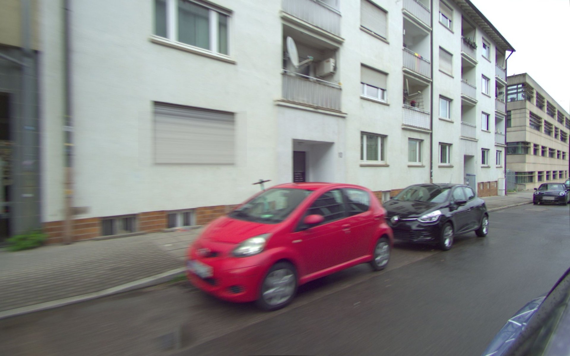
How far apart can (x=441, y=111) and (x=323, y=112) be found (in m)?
10.6

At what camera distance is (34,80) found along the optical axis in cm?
556

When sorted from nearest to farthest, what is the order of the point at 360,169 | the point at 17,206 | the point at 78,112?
1. the point at 17,206
2. the point at 78,112
3. the point at 360,169

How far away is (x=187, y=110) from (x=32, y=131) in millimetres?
3150

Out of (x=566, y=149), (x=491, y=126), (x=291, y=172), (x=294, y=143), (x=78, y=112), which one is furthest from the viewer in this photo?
(x=566, y=149)

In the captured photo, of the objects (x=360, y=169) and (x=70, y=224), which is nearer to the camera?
(x=70, y=224)

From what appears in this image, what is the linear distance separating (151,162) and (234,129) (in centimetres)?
247

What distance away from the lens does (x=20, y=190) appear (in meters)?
5.45

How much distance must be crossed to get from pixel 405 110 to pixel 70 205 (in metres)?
14.0

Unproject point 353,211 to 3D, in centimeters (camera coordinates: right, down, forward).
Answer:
(113, 56, 463)

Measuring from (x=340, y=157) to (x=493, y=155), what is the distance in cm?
1965

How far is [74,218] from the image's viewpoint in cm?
594

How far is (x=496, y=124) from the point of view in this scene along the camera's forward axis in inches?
961

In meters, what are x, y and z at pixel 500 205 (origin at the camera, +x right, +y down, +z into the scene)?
(12.05, 1.61, 16.22)

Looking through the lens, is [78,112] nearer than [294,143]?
Yes

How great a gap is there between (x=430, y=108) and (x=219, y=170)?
1355 cm

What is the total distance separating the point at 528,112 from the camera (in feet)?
137

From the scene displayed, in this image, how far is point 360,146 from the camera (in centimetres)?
1223

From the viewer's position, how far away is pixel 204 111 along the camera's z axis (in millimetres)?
7815

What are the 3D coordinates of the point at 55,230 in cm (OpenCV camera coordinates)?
(-439, 105, 572)

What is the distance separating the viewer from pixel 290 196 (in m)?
5.47

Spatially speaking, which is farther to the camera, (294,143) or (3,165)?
(294,143)

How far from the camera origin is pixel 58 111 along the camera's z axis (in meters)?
5.77
